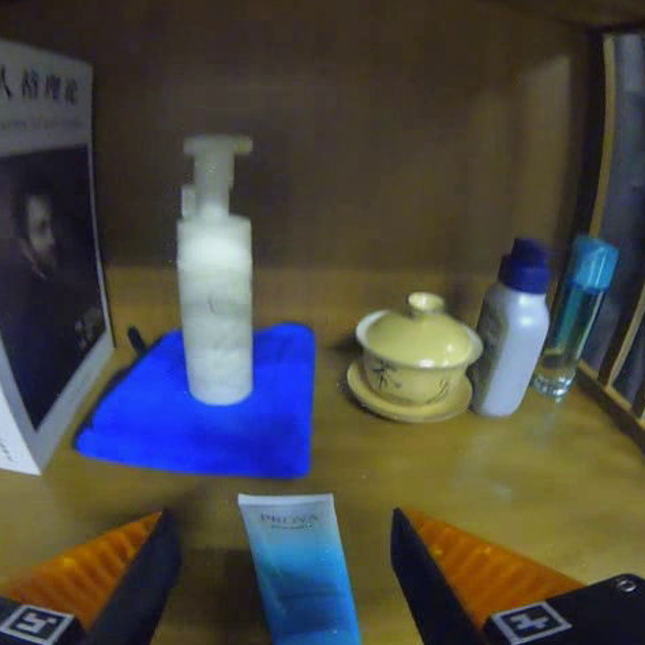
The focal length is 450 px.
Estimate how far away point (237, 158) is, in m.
0.29
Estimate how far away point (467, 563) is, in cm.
10.1
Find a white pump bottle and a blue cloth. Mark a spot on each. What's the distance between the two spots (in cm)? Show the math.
White pump bottle: pixel (214, 289), depth ≈ 23.1 cm
Blue cloth: pixel (217, 423), depth ≈ 24.4 cm
Difference across the image ≈ 8.4 cm
Depth difference = 24.4 − 23.1 = 1.3 cm
Total distance = √(difference across the image² + depth difference²) = √(8.4² + 1.3²) = 8.5 cm
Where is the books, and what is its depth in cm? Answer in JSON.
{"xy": [0, 246], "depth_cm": 18.0}
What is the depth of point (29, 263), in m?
0.21
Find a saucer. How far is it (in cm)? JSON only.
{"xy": [407, 412], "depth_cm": 26.5}
